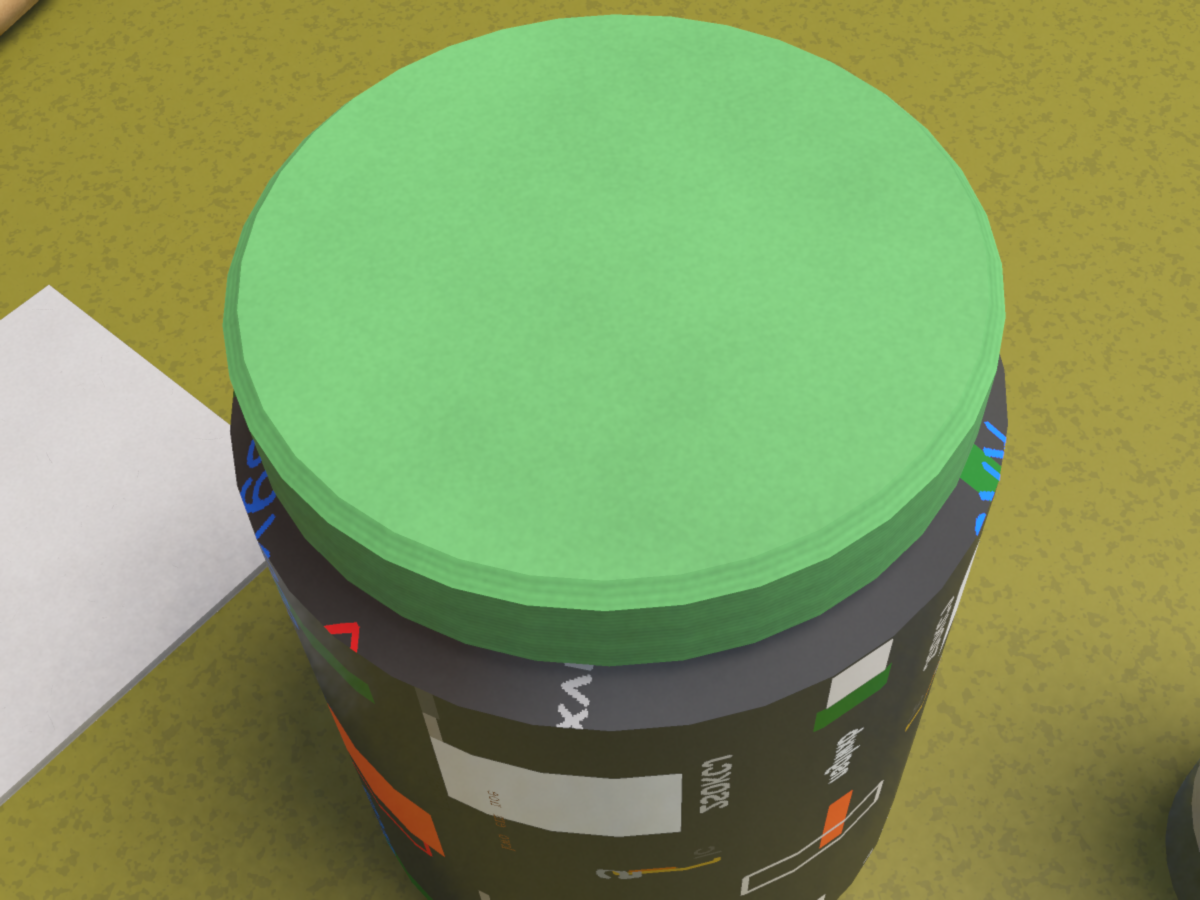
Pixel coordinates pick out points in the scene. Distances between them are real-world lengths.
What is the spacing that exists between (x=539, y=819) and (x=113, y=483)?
147 millimetres

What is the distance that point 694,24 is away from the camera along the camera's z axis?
0.581ft

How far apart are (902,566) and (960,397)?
1.9 centimetres

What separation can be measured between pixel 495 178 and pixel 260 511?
45 mm

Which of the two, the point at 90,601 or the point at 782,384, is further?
the point at 90,601

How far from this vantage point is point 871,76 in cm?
34.4

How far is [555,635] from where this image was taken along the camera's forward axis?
139 millimetres

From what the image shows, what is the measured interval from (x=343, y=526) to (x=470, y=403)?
1.7 cm

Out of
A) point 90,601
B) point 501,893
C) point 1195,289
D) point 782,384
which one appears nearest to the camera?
point 782,384

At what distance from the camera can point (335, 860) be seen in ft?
0.792

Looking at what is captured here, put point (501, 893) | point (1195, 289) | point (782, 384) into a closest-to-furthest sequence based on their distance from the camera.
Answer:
1. point (782, 384)
2. point (501, 893)
3. point (1195, 289)

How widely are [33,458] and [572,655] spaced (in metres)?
0.182

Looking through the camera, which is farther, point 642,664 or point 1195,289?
point 1195,289

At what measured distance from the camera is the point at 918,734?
250 mm

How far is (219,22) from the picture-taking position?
1.195 ft

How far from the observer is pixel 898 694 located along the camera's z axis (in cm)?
17.1

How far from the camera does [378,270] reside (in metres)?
0.156

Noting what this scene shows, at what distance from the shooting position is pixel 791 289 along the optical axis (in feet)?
0.500

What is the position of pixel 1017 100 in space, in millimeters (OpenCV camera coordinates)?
(95, -80, 338)

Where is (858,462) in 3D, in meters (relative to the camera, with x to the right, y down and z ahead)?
(0.024, 0.001, 0.140)

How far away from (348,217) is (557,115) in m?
0.027

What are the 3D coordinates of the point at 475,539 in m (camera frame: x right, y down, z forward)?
(-0.011, 0.008, 0.137)

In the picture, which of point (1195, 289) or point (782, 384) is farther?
point (1195, 289)
